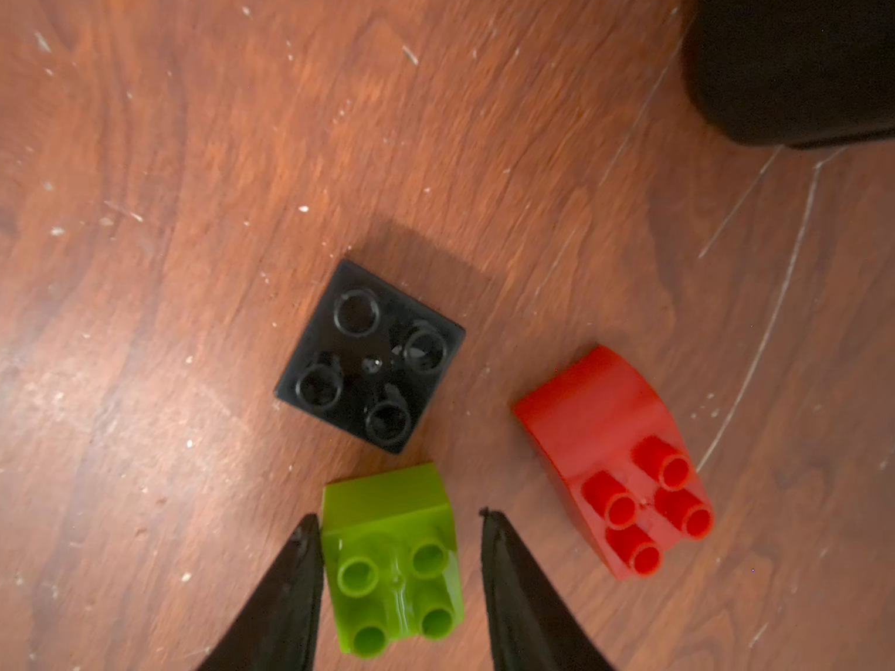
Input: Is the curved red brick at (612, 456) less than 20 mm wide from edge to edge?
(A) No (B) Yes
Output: A
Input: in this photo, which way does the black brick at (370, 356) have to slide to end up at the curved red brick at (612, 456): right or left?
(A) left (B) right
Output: B
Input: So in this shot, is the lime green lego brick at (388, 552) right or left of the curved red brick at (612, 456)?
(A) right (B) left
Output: B
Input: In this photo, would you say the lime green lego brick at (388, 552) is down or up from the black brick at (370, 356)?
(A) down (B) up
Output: A
